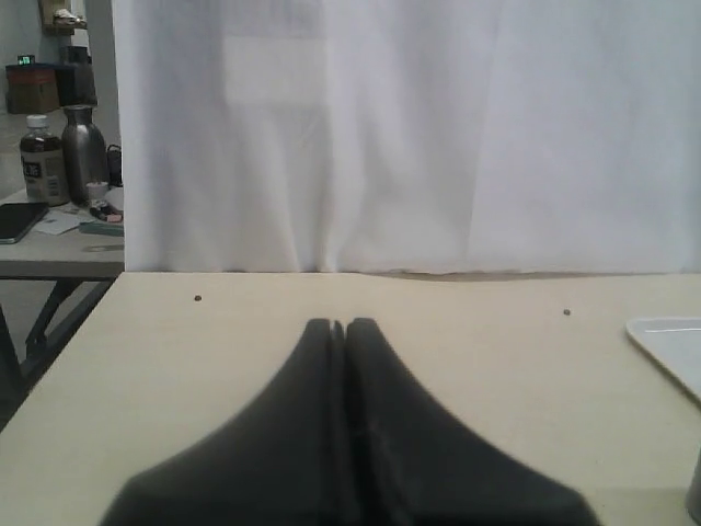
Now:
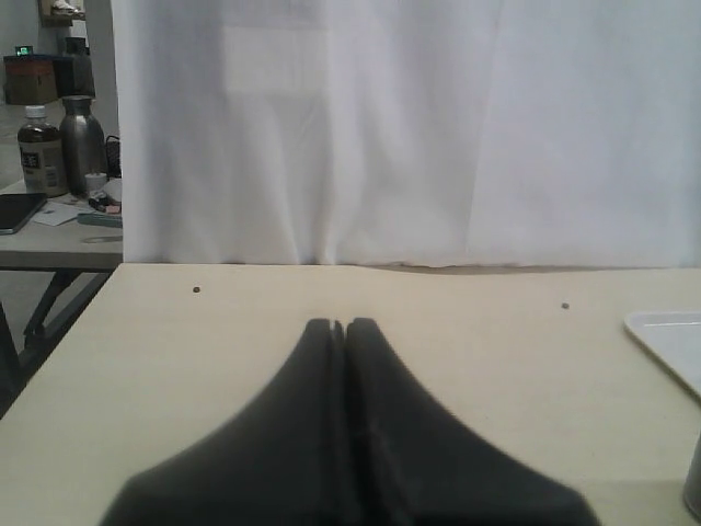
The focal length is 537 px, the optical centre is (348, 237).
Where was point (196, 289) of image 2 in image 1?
[197, 298]
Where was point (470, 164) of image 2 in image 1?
[470, 171]
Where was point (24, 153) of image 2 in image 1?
[26, 163]
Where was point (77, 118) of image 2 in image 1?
[78, 128]
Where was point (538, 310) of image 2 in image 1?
[539, 317]
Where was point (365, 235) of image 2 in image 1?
[365, 242]
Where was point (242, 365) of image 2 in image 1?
[243, 373]
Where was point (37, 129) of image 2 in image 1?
[39, 139]
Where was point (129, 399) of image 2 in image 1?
[131, 408]
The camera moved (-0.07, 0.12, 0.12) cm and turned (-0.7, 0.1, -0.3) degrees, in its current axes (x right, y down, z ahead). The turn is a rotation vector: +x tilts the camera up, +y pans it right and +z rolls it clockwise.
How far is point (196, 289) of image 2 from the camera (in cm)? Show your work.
Same point in image 1: (197, 298)
Lens distortion: small
With the camera's turn undone = (197, 298) rotated by (0.7, -0.1, 0.3) degrees = (196, 291)
Shift in y = 291 - 289 = 2 px, too small to triangulate
Estimated depth ≈ 64.7 cm
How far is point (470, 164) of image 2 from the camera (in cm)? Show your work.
Same point in image 1: (470, 171)
Lens distortion: small
With the camera's turn undone = (470, 171) rotated by (0.7, -0.1, 0.3) degrees = (470, 165)
Shift in y = 165 - 164 = 1 px, too small to triangulate
Estimated depth ≈ 67.5 cm
